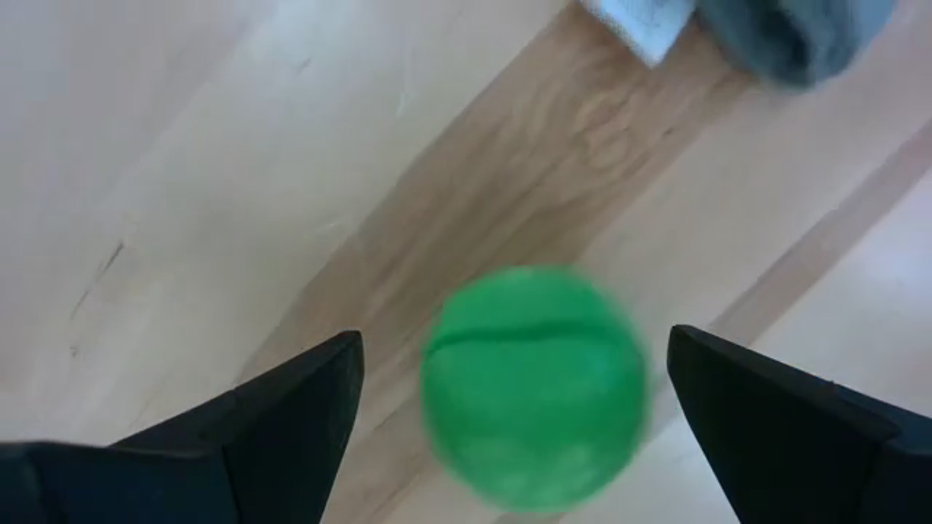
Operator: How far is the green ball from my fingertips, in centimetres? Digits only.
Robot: 2.6
